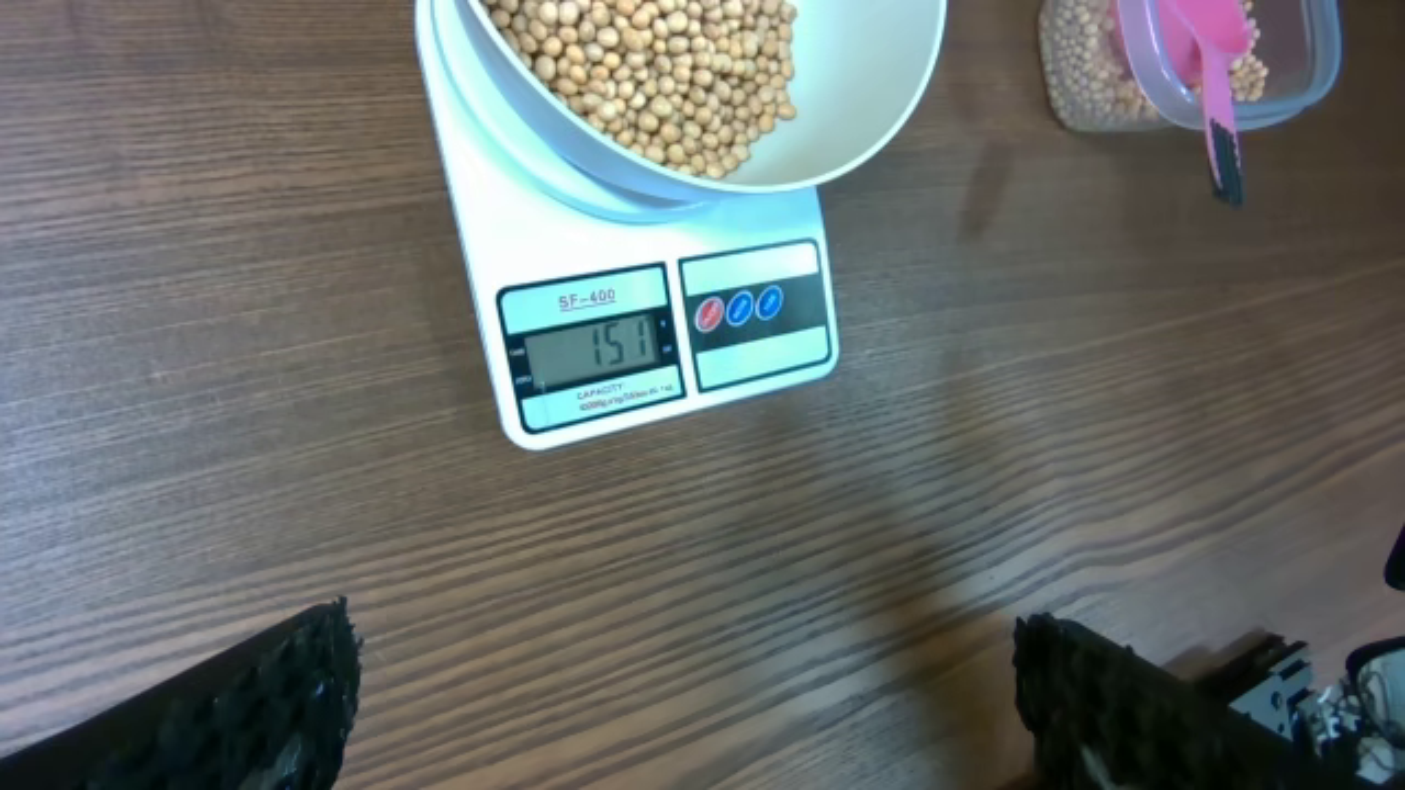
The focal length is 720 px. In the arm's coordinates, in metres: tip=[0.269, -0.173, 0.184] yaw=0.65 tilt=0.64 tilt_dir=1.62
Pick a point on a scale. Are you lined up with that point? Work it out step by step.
Scale: pixel (655, 299)
Going straight down, the gripper lands at: (505, 506)
Error right in the image ≈ 0.054 m
Error up in the image ≈ 0.082 m
Image right, in the arm's axes = (cos(yaw), sin(yaw)) = (cos(0.65), sin(0.65)) = (0.796, 0.605)
Image up, in the arm's axes = (-sin(yaw), cos(yaw)) = (-0.605, 0.796)
Move = error right × image right + error up × image up = 0.054 × (0.796, 0.605) + 0.082 × (-0.605, 0.796) = (-0.007, 0.098) m
Target = tip + move = (0.269, -0.173) + (-0.007, 0.098) = (0.262, -0.075) m
Length of the move = √((-0.007)² + 0.098²) = 0.098 m
Lined up (within 0.02 m)? 0.098 ≥ 0.02, so no
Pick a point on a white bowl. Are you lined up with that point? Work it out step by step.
White bowl: pixel (866, 44)
Going straight down, the gripper lands at: (505, 506)
Error right in the image ≈ 0.115 m
Error up in the image ≈ 0.173 m
Image right, in the arm's axes = (cos(yaw), sin(yaw)) = (cos(0.65), sin(0.65)) = (0.796, 0.605)
Image up, in the arm's axes = (-sin(yaw), cos(yaw)) = (-0.605, 0.796)
Move = error right × image right + error up × image up = 0.115 × (0.796, 0.605) + 0.173 × (-0.605, 0.796) = (-0.013, 0.207) m
Target = tip + move = (0.269, -0.173) + (-0.013, 0.207) = (0.256, 0.034) m
Length of the move = √((-0.013)² + 0.207²) = 0.207 m
Lined up (within 0.02 m)? 0.207 ≥ 0.02, so no
